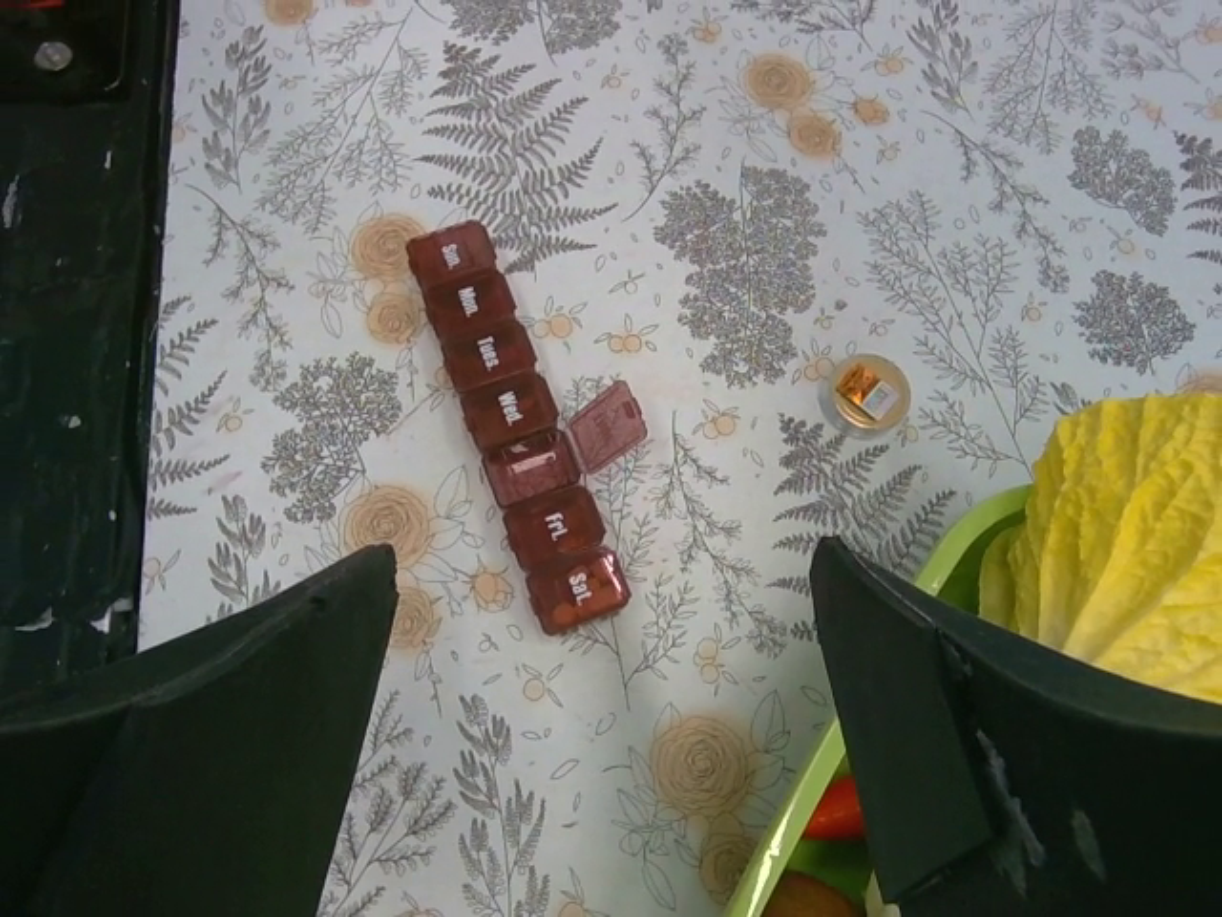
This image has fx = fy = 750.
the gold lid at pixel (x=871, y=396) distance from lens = 35 centimetres
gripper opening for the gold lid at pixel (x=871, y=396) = 4 centimetres
